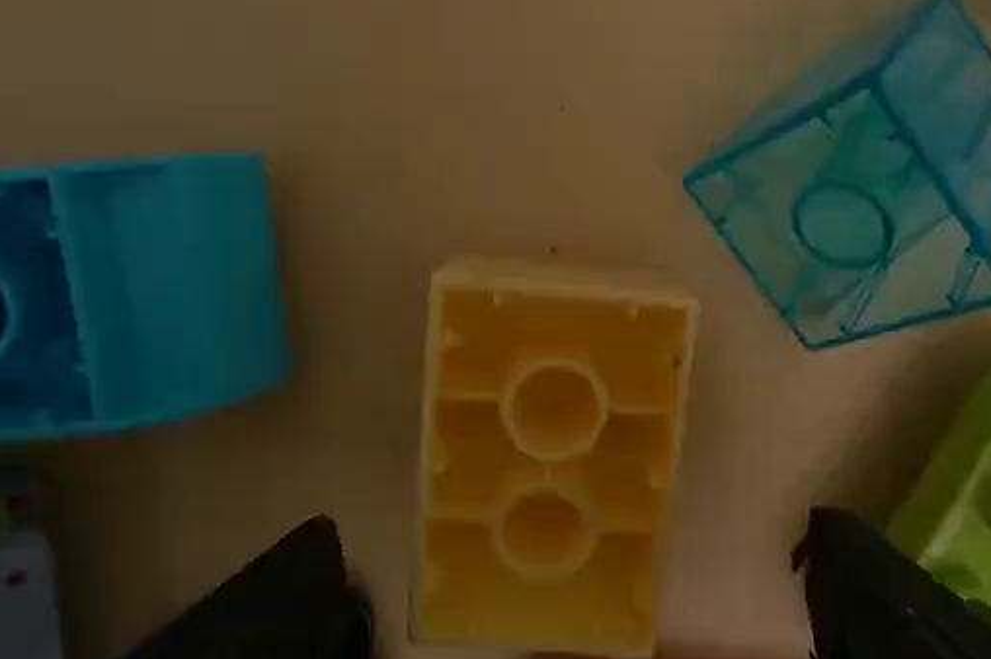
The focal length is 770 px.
To get my fingers lined up with the teal-blue block seen at (x=178, y=291), which way and how far do I move sideways? Use cm. Roughly is fine. Answer: Left by 5cm.
The distance from the gripper fingertips to the yellow block seen at (x=543, y=603) is what? Use cm. Roughly is fine. Answer: 1cm.
Camera distance of the teal-blue block seen at (x=178, y=291)? Use cm. Roughly is fine. Answer: 9cm.
